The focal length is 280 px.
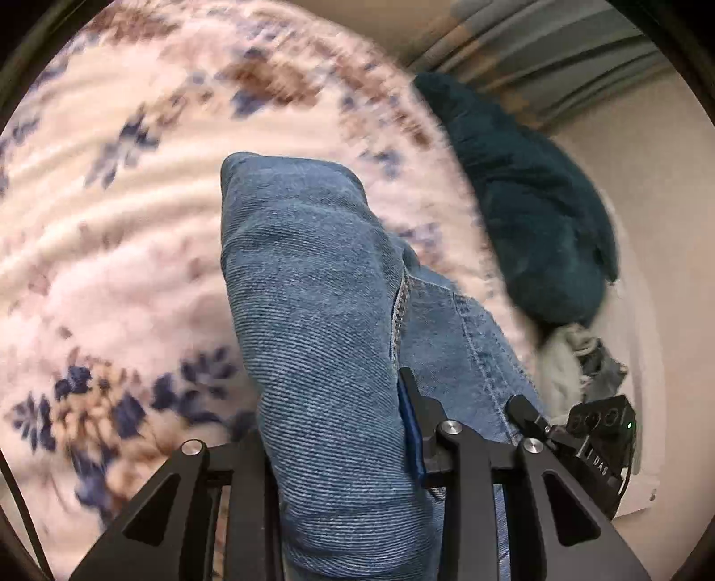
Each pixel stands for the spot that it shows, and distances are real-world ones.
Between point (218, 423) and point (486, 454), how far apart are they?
15.8 cm

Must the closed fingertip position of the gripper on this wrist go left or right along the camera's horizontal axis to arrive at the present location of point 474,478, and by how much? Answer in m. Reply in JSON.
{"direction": "right", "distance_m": 0.030}

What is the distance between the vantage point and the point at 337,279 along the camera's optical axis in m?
0.09

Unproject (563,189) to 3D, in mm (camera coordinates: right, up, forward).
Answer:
(490, 273, 484)

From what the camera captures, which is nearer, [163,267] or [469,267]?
[163,267]

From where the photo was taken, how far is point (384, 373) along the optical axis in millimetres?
90

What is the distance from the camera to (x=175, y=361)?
14.2 cm

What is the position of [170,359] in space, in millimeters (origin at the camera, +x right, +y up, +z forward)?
(-120, -36, 140)

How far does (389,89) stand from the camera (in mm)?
494

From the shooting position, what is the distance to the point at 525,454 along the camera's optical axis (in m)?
0.06

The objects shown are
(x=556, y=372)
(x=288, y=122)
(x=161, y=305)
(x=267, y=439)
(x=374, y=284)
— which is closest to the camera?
(x=267, y=439)

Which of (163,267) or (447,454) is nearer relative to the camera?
(447,454)

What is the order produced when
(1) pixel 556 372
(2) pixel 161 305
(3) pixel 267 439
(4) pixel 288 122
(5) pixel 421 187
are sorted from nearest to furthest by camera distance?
(3) pixel 267 439 → (2) pixel 161 305 → (4) pixel 288 122 → (5) pixel 421 187 → (1) pixel 556 372

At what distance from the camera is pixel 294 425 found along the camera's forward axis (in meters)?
0.07

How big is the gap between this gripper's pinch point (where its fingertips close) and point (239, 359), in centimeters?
9.3

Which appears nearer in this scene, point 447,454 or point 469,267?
point 447,454

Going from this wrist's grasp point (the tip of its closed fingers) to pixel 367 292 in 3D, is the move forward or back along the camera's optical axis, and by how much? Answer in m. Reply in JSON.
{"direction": "back", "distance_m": 0.030}

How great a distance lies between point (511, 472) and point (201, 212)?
24.1cm

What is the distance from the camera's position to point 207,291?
0.17 m

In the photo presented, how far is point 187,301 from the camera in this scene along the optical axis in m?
0.16

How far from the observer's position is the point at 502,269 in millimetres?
526

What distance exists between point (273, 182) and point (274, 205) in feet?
0.05

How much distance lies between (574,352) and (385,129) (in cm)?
69.8

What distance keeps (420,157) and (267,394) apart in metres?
0.50

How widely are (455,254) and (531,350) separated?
1.162ft

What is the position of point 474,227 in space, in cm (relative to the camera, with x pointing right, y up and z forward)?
(23.3, 15.3, 50.8)

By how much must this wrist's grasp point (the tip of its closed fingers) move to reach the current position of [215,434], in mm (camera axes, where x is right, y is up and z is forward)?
(-93, -50, 14)
